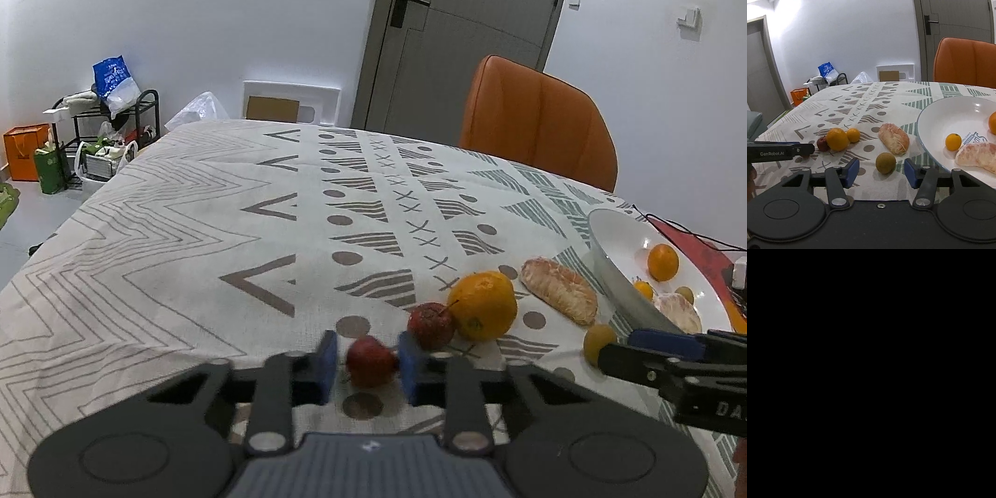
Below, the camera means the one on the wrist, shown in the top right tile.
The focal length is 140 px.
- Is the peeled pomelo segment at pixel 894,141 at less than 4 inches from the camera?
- nope
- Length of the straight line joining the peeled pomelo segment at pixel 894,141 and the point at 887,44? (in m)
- It's about 1.578 meters.
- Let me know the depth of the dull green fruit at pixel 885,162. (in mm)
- 175 millimeters.
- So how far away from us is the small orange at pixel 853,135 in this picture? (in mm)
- 238 millimeters from the camera.
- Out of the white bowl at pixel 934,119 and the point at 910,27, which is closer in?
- It looks like the white bowl at pixel 934,119 is nearer.
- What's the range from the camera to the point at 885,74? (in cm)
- Looks like 163.3 centimeters.
